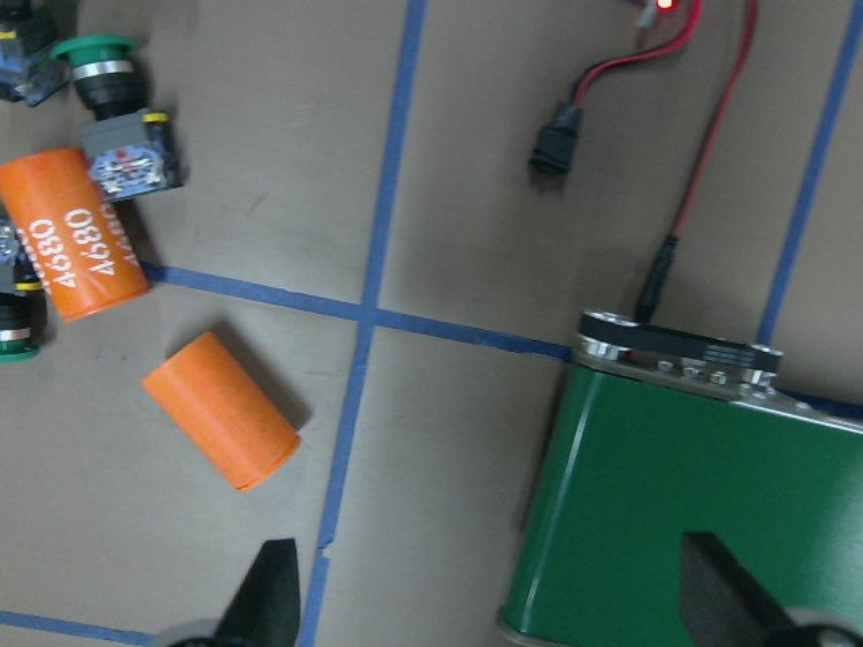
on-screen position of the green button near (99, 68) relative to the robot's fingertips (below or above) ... above
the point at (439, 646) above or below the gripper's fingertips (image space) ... below
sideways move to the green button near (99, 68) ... 0.18 metres to the left
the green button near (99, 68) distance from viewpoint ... 0.31 metres
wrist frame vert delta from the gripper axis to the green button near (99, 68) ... 0.17 metres up
